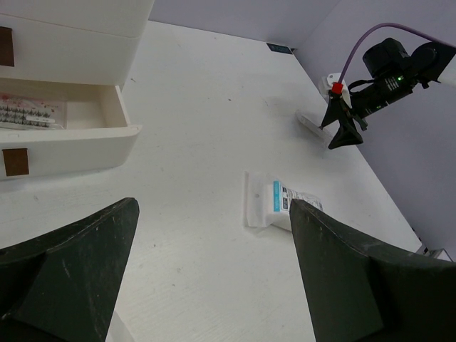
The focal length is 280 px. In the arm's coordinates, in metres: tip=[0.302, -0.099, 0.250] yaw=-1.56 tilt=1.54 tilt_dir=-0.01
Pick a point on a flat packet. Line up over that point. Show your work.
Flat packet: at (28, 112)
Where the gripper would land: (116, 297)
Offset right in the image: about -0.160 m
Offset up in the image: about 0.193 m
Image right, in the arm's axes = (cos(yaw), sin(yaw)) = (cos(-1.56), sin(-1.56)) = (0.011, -1.000)
Image up, in the arm's axes = (-sin(yaw), cos(yaw)) = (1.000, 0.011)
Move = offset right * image right + offset up * image up = -0.160 * (0.011, -1.000) + 0.193 * (1.000, 0.011) = (0.191, 0.162) m
Goal = tip + move = (0.302, -0.099) + (0.191, 0.162) = (0.493, 0.063) m
Distance to move = sqrt(0.191^2 + 0.162^2) = 0.250 m
Lined up before the move (within 0.02 m)? 0.250 >= 0.02, so no
